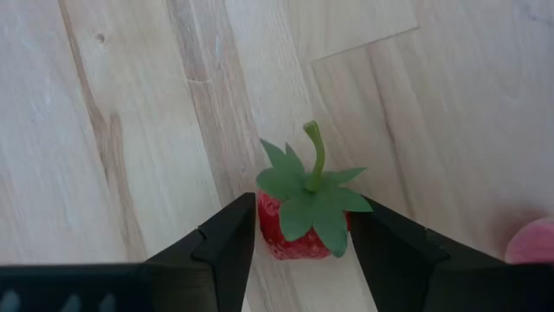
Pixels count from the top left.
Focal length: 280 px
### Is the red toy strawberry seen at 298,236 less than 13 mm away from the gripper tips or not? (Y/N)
N

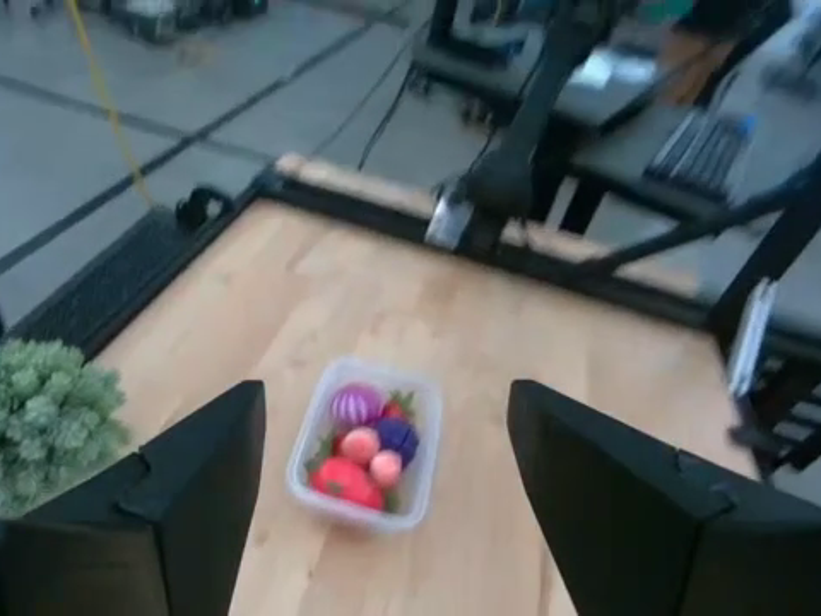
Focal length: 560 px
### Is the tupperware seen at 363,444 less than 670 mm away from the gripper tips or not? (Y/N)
Y

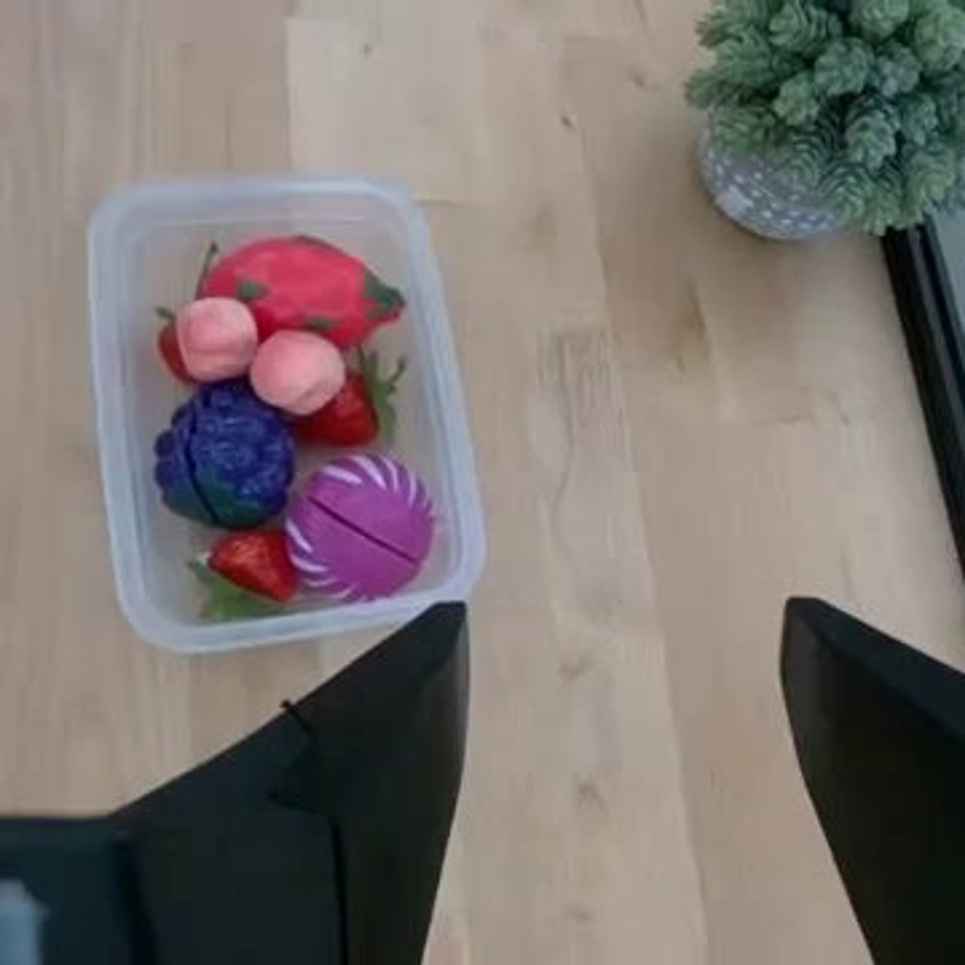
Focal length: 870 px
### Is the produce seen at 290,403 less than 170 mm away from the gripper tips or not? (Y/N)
N

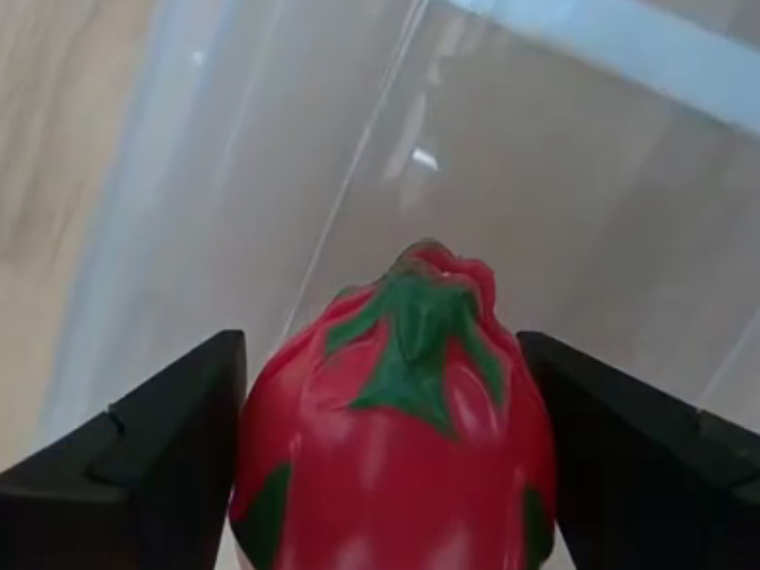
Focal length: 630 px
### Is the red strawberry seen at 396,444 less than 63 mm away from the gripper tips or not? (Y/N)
Y

